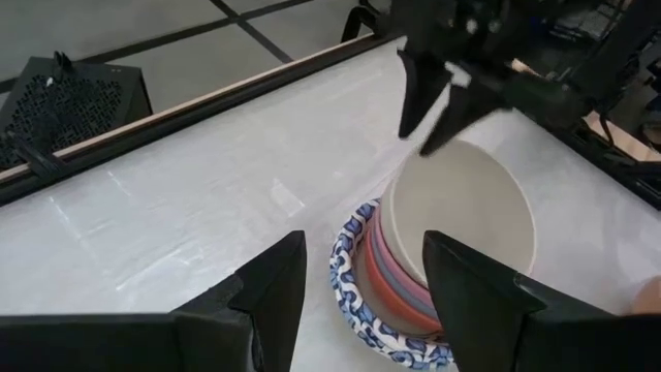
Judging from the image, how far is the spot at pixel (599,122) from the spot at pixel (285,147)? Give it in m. approx. 0.617 metres
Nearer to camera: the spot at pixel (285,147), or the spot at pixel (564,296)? the spot at pixel (564,296)
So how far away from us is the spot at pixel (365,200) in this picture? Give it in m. approx. 0.472 metres
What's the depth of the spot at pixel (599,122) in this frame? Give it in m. approx. 0.650 metres
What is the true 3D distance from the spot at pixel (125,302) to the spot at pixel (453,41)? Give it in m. approx. 0.365 metres
